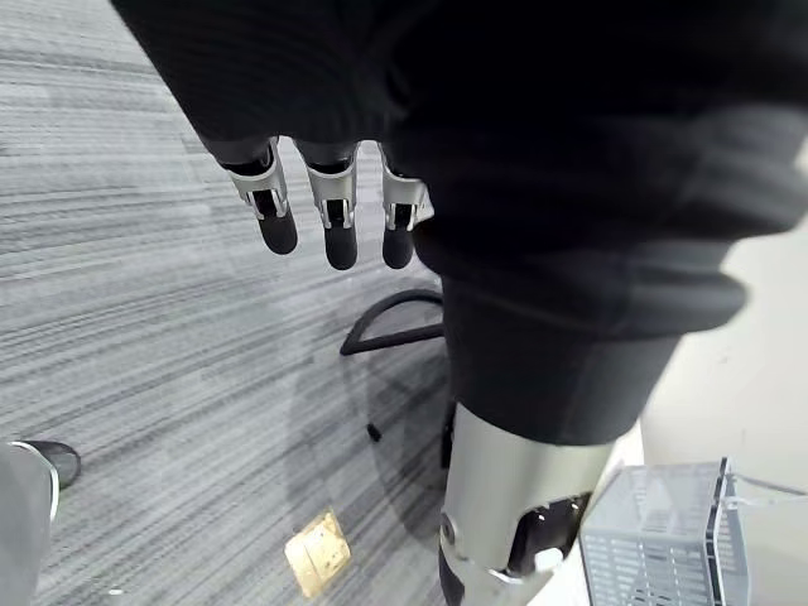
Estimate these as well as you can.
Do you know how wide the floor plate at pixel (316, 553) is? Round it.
Just about 4 inches.
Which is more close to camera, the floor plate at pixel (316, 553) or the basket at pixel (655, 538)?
Pretty sure it's the basket.
